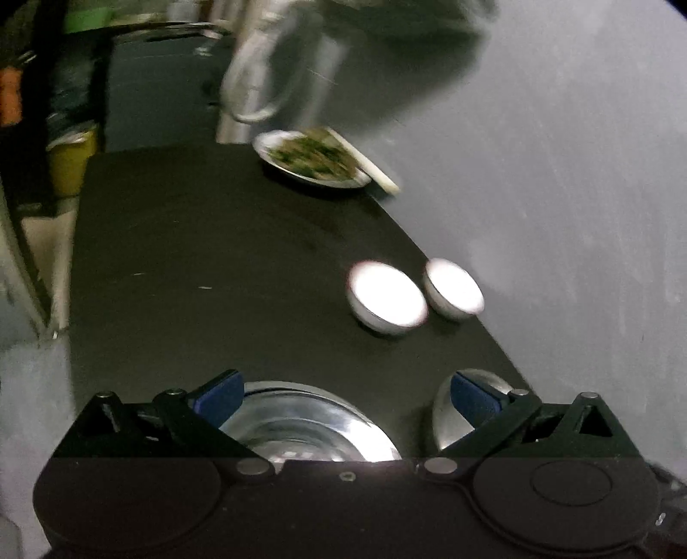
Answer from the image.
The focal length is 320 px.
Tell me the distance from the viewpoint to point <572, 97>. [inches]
It's roughly 10.0 in from the lens.
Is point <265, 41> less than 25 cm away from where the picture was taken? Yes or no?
No
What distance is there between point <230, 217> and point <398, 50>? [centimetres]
I get 40.6 cm.
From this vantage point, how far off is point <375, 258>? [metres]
Depth: 0.440 m.
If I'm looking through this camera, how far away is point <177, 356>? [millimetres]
Looks like 244 mm.
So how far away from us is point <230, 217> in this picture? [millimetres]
Approximately 388 mm.
